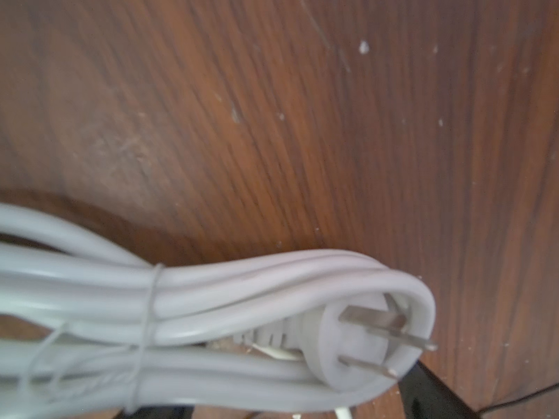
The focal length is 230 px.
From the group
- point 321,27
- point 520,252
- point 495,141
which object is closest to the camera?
point 321,27

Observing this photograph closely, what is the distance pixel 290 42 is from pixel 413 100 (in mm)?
44

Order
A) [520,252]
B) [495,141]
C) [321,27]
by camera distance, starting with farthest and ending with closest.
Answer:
[520,252]
[495,141]
[321,27]

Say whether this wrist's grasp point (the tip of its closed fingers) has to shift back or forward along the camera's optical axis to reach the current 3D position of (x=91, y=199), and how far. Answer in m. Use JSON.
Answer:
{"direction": "back", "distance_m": 0.022}

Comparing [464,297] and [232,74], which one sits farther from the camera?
[464,297]

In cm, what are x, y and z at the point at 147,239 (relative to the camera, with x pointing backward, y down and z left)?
(-7.4, 0.9, 4.0)

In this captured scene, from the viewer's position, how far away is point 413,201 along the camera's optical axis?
0.091 m

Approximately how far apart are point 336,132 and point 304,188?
2.0 centimetres

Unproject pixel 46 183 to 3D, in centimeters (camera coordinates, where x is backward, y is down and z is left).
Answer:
(-6.7, -0.6, 6.1)

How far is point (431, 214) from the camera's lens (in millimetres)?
94

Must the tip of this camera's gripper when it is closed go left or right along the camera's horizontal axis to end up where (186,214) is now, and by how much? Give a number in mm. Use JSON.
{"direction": "left", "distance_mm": 35}

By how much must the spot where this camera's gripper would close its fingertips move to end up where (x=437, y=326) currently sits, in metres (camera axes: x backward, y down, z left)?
(-0.024, 0.002, -0.077)

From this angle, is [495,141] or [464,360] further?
[464,360]

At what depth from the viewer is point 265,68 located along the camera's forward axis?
67mm

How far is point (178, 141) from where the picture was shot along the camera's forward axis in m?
0.070

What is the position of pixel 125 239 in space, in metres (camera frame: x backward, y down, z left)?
(-0.073, 0.009, 0.046)

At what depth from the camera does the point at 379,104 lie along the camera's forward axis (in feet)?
0.250

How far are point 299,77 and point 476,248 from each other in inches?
4.22

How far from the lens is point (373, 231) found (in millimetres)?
91

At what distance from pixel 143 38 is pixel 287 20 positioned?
0.117 ft

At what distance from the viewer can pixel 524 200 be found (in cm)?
10.0

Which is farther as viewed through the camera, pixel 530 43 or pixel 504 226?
pixel 504 226

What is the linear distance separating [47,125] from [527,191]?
17.4 centimetres

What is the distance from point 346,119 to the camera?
2.97 inches

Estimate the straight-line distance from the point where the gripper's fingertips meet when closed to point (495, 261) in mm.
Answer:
108

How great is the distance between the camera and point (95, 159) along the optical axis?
0.068m
